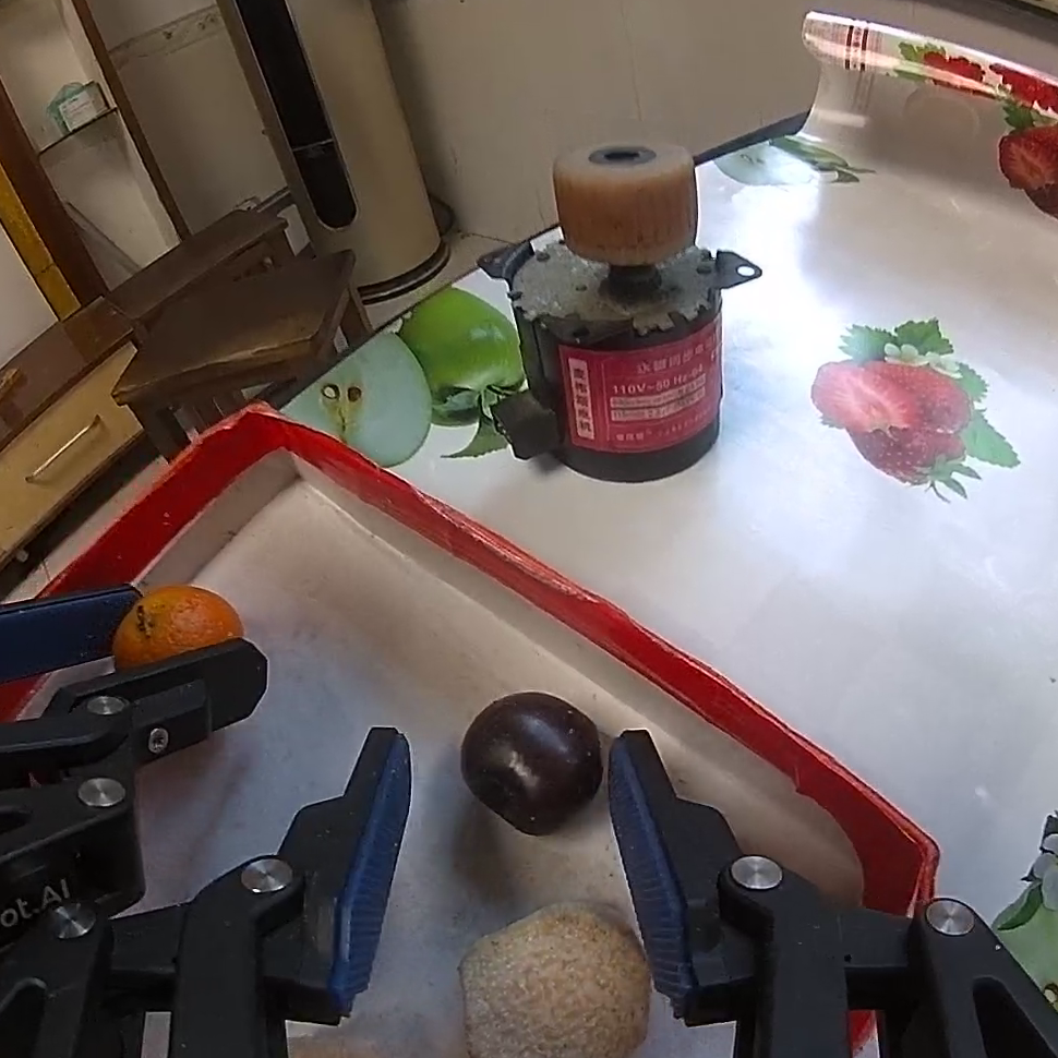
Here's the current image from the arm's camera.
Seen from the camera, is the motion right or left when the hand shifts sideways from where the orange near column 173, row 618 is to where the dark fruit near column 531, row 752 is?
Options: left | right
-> right
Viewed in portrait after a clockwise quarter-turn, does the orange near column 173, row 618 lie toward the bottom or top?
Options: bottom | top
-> top
